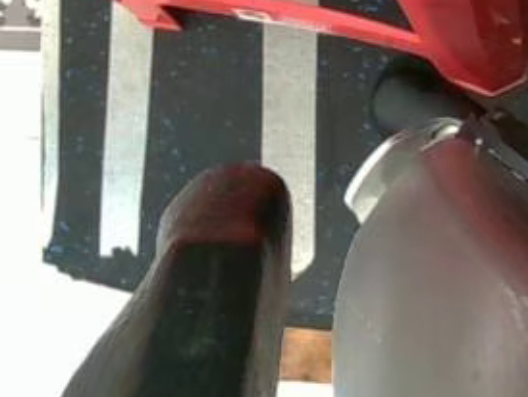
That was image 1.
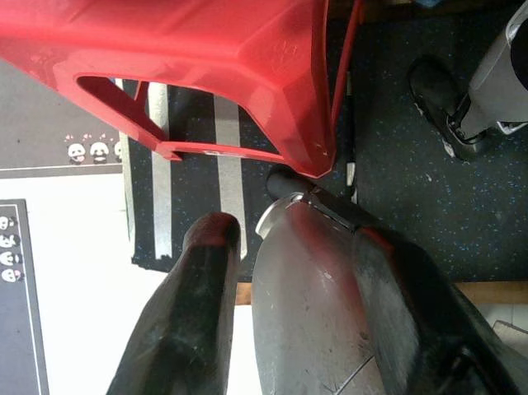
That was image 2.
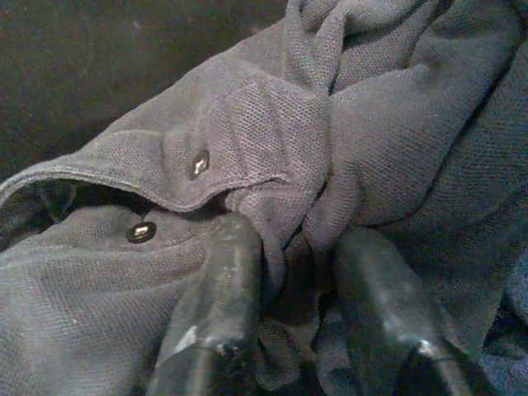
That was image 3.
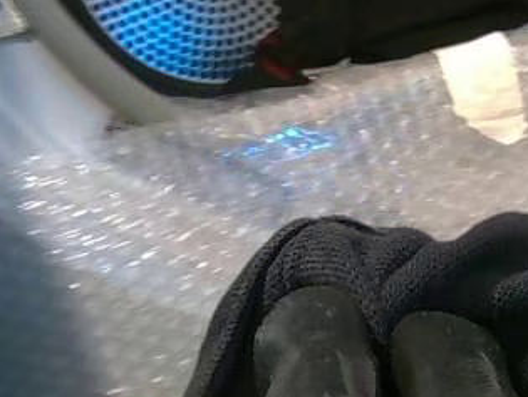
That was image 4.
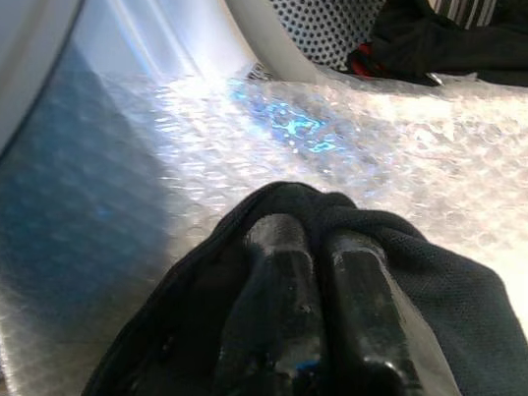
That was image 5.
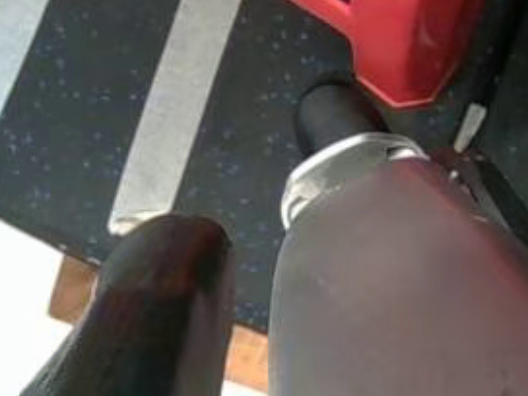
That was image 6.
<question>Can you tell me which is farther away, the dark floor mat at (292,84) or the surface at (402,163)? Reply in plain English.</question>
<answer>The more distant is the dark floor mat at (292,84).</answer>
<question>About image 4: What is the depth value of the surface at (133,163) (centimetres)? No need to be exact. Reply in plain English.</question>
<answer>The depth is 26 cm.</answer>
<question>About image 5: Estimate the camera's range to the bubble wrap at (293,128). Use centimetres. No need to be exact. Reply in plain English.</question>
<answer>The camera is 17 cm from the bubble wrap at (293,128).</answer>
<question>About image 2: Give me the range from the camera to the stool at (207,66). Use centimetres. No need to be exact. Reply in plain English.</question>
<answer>The stool at (207,66) sits about 21 cm away.</answer>
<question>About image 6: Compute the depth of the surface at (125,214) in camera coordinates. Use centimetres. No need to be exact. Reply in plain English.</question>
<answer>67 cm.</answer>
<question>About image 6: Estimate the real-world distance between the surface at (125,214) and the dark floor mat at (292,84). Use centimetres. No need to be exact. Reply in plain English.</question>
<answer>Around 18 cm, point to point.</answer>
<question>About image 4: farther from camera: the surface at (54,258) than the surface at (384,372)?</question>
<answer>Yes</answer>
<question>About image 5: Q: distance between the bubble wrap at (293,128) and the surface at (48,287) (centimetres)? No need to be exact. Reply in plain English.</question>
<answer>It's about 13 cm.</answer>
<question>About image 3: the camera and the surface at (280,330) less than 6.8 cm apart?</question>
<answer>No</answer>
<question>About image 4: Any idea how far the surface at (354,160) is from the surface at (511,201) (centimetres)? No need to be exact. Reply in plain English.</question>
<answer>Roughly 7 cm.</answer>
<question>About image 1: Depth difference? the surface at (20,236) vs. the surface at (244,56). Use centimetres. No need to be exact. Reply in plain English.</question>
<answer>Estimated 20 cm.</answer>
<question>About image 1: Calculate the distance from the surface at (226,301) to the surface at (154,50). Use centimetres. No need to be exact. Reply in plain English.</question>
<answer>Best guess: 63 cm.</answer>
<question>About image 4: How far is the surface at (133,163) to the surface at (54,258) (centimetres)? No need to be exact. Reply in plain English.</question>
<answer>Estimated: 5 cm.</answer>
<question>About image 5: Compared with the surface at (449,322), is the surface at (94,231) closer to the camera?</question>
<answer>No</answer>
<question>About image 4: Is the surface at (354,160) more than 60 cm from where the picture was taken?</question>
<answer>No</answer>
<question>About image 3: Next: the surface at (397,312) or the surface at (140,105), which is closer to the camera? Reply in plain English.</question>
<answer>The surface at (397,312) is closer.</answer>
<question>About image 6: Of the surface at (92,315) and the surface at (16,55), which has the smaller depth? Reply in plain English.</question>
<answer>The surface at (92,315) is the nearer one.</answer>
